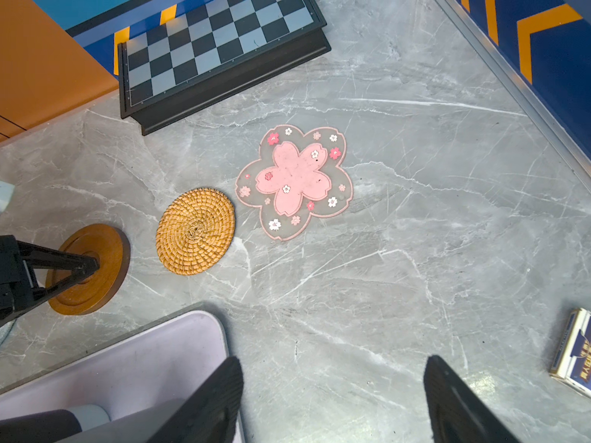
Operator: Now find how far the tan rattan coaster at (194, 236) is from the pink flower coaster at (296, 182). Use m.
Robot: 0.142 m
Operator: Any idea how wide the pink flower coaster at (296, 182) is? Use m.
Robot: 0.144 m
